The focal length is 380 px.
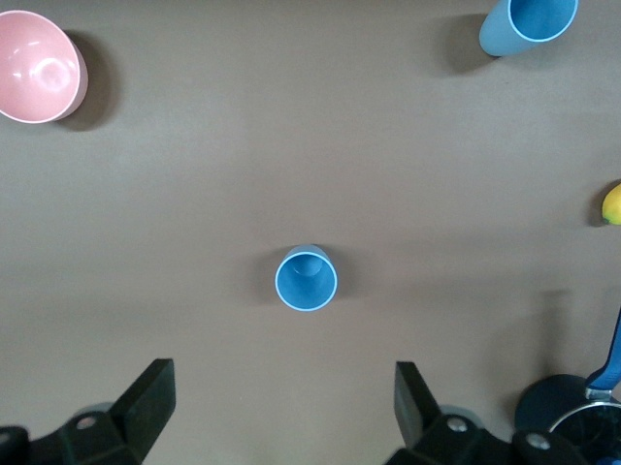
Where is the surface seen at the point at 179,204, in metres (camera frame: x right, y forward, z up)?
(-0.200, 0.565, 0.044)

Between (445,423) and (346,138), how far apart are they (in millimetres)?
482

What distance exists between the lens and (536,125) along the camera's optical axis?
54.1 cm

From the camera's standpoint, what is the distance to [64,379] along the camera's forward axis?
620 mm

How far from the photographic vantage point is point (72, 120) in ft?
1.78

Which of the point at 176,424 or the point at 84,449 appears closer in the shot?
the point at 84,449

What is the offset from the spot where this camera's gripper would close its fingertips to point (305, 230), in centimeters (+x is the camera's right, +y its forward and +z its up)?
(-0.1, 40.7, 6.6)

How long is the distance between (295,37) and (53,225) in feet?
1.50

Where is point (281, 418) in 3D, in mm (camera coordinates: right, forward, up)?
(-53, 632, -313)

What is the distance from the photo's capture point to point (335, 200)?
56.2cm

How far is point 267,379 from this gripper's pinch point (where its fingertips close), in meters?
0.49

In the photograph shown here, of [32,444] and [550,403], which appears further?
[550,403]

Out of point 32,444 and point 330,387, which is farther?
point 330,387

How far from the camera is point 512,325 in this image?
599 mm

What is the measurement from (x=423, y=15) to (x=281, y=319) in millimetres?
490

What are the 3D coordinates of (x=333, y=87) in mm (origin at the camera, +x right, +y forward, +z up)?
(29, 533, 209)

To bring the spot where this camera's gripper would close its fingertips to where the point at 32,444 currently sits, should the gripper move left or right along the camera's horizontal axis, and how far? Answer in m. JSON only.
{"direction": "left", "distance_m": 0.067}

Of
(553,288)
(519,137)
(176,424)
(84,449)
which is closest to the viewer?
(84,449)

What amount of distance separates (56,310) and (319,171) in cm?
47.5

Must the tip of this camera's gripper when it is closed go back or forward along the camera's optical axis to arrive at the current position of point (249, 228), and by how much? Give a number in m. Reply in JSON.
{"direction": "forward", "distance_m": 0.407}

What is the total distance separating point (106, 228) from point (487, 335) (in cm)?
62.4

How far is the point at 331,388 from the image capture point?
0.62 meters

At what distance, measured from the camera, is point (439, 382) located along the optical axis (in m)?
0.62

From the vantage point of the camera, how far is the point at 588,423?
21.11 inches

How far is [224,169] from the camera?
0.56 meters

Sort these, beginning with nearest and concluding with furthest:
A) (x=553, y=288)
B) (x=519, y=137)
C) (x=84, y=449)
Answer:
1. (x=84, y=449)
2. (x=519, y=137)
3. (x=553, y=288)

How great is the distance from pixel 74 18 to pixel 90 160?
7.61 inches
